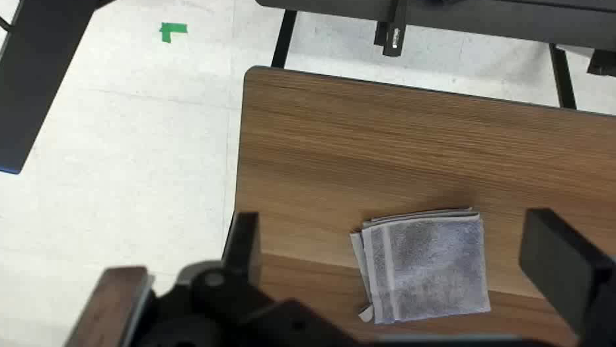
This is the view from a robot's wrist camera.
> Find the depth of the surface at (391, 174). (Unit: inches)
About 27.1 in.
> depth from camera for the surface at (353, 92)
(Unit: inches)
About 25.7 in.
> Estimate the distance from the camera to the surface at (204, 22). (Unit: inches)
About 54.6 in.
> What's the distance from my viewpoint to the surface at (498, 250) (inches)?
About 28.2 in.
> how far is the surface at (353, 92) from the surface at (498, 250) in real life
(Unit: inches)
About 12.6 in.
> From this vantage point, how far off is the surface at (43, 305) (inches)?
About 74.9 in.
